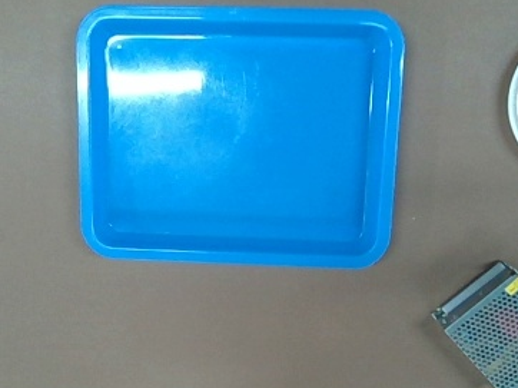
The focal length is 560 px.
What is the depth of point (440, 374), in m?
0.65
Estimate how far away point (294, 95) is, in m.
0.59
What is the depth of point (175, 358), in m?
0.66
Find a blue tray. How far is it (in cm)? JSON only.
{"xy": [238, 128], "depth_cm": 60.4}
